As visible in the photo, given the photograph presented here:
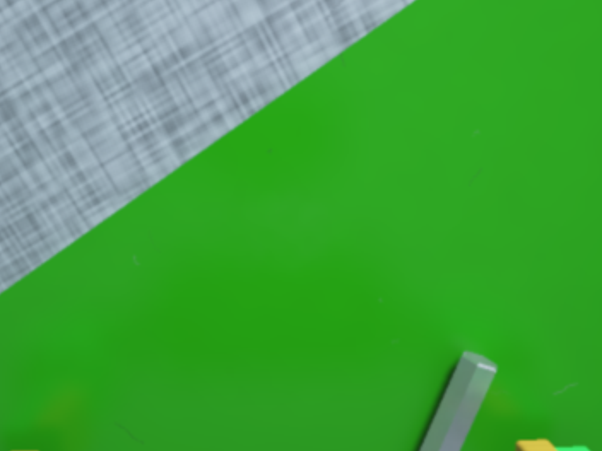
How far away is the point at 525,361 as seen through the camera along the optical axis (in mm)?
123

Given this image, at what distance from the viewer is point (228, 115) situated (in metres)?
0.110

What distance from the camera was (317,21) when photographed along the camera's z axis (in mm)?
109

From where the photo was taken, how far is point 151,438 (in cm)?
12.0

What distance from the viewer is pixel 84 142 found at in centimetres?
10.9

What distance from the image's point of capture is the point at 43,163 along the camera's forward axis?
0.359 feet

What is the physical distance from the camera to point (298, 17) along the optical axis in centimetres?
10.8

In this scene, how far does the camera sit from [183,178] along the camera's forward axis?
4.34 inches

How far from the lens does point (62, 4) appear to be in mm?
104
